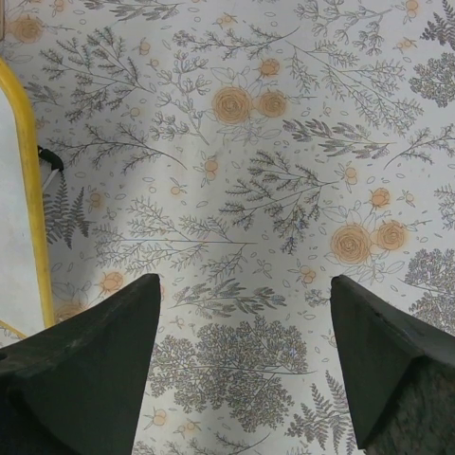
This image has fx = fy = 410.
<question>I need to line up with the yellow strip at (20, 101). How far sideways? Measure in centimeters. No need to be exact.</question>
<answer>left 9 cm</answer>
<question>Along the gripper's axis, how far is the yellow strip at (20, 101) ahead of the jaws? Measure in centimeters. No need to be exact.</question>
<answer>approximately 6 cm</answer>
